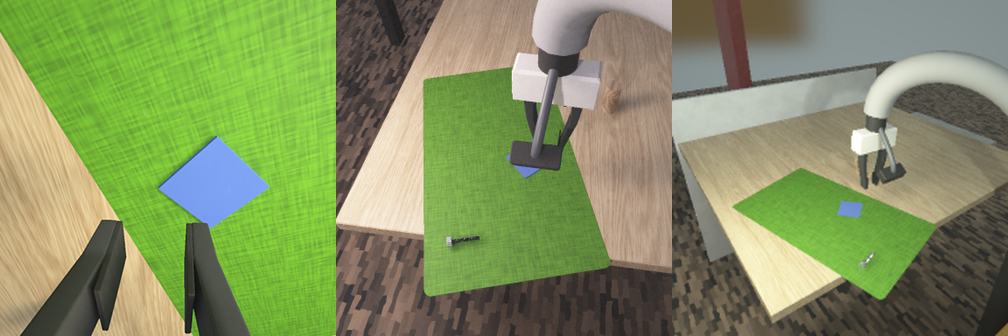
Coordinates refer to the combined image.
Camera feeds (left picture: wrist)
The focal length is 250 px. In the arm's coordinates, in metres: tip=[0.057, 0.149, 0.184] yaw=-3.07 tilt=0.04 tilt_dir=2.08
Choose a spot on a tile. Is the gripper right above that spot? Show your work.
Tile: at (213, 183)
Where the gripper would land: (164, 148)
Offset right in the picture ≈ 0.041 m
Offset up in the picture ≈ -0.030 m
Picture right, in the arm's axes = (cos(yaw), sin(yaw)) = (cos(-3.07), sin(-3.07)) = (-0.997, -0.072)
Picture up, in the arm's axes = (-sin(yaw), cos(yaw)) = (0.072, -0.997)
Move = offset right × picture right + offset up × picture up = 0.041 × (-0.997, -0.072) + (-0.030) × (0.072, -0.997) = (-0.043, 0.027) m
Goal = tip + move = (0.057, 0.149) + (-0.043, 0.027) = (0.014, 0.176) m
Length of the move = √((-0.043)² + 0.027²) = 0.051 m
Lined up (within 0.02 m)? 0.051 ≥ 0.02, so no
